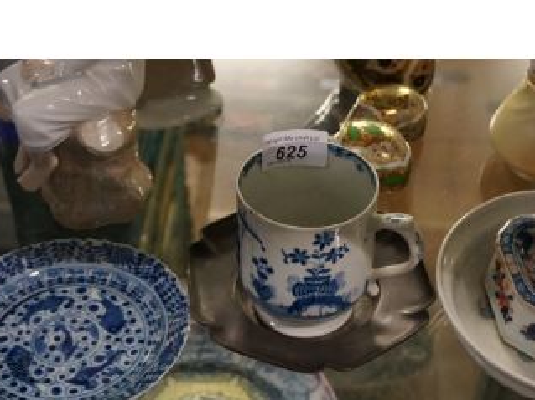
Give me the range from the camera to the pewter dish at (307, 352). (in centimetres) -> Around 61.7 centimetres.
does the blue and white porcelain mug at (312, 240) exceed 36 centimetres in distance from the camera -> Yep.
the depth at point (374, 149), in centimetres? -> About 68.0 centimetres.
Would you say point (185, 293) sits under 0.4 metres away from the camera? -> Nope.
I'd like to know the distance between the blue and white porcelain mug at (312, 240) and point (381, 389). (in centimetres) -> roughly 10.2 centimetres
